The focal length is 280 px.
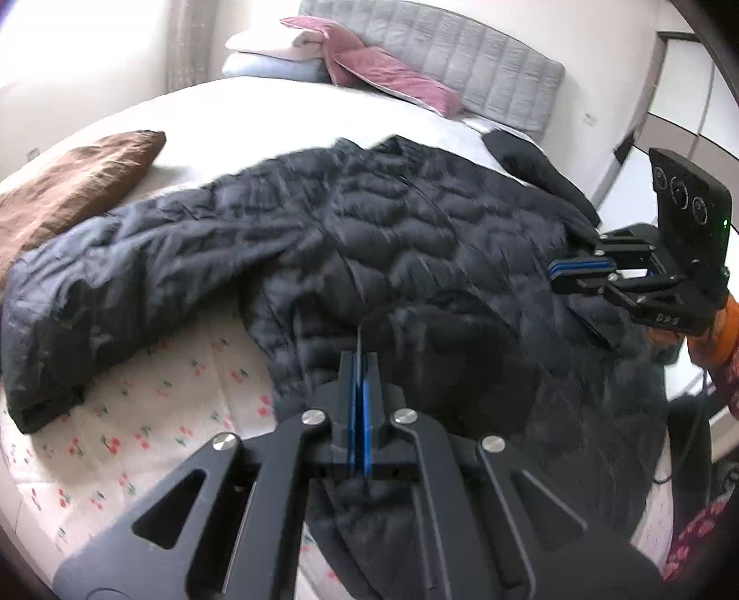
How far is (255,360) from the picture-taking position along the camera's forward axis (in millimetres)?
197

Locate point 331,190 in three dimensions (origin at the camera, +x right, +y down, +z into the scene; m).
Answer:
(-0.034, -0.124, 0.331)

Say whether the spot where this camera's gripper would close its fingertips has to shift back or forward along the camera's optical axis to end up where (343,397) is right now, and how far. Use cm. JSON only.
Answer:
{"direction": "back", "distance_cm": 4.1}

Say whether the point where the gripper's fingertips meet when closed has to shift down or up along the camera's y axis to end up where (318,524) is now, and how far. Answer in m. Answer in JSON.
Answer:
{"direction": "down", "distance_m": 0.099}

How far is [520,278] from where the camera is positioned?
31.7cm

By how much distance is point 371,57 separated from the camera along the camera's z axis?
1.12 meters

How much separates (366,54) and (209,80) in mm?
1453

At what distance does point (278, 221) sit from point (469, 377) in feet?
0.67

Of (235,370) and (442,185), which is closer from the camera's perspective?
(235,370)

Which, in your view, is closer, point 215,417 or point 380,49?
point 215,417

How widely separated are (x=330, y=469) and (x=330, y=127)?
0.70 meters

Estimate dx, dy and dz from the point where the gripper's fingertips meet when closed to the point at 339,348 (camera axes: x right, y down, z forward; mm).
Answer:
(-13, 3, 54)

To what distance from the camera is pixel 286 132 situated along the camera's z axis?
0.52m

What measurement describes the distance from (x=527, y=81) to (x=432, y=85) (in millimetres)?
727

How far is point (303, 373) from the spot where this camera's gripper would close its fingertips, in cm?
5.3

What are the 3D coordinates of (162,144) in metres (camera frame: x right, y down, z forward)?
(-0.336, -0.250, 0.347)

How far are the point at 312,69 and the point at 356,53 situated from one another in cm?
26.0

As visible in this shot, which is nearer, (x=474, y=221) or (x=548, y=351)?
(x=548, y=351)

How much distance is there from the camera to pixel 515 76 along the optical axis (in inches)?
45.91

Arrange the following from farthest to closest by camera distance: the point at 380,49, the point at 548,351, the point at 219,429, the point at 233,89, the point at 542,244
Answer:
the point at 380,49, the point at 233,89, the point at 542,244, the point at 548,351, the point at 219,429

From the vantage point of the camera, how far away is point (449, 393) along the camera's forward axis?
0.579 feet

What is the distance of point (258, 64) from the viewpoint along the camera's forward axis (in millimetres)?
1080

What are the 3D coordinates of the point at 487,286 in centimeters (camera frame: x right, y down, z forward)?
(13.7, -0.5, 28.2)

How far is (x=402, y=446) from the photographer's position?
6.9 centimetres

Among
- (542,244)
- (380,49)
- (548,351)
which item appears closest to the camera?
(548,351)

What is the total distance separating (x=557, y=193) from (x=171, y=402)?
93.4cm

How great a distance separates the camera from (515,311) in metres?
0.27
